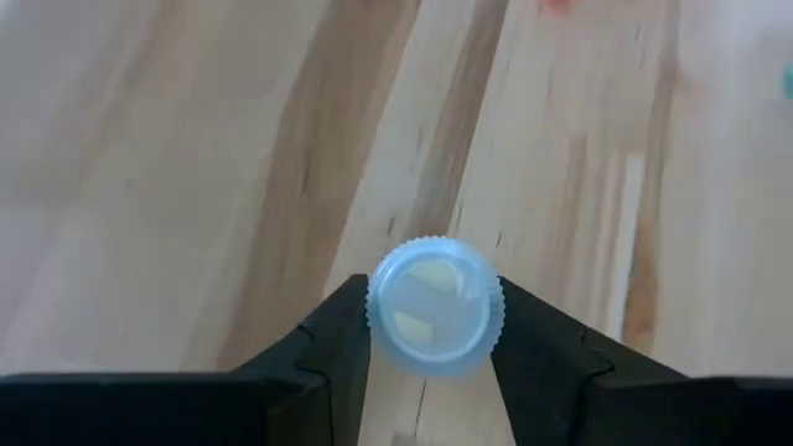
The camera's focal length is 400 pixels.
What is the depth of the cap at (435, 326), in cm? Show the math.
Real size ~ 3.1 cm
Opposite edges: (435, 237), (435, 376)
Apparent size = 376 - 237 = 139 px
Distance from the camera = focal length * real size / apparent size = 400 * 3.1 / 139 = 8.9 cm
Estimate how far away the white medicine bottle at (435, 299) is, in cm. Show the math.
Real size ~ 3.2 cm
Opposite edges: (435, 236), (435, 376)
Apparent size = 376 - 236 = 140 px
Distance from the camera = focal length * real size / apparent size = 400 * 3.2 / 140 = 9.1 cm
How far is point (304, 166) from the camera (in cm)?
17.7
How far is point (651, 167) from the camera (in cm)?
20.1
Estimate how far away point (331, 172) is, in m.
0.178
